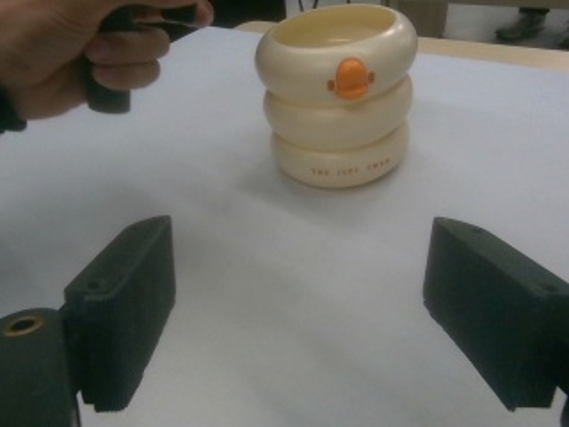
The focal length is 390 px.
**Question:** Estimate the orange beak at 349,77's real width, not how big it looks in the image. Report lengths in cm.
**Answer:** It measures about 2.0 centimetres.

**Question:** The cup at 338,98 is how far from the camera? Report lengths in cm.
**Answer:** Its depth is about 22.7 centimetres.

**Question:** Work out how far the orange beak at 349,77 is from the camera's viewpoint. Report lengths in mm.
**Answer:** Looks like 215 millimetres.

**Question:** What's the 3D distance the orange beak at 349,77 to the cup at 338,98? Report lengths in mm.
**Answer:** I get 15 millimetres.

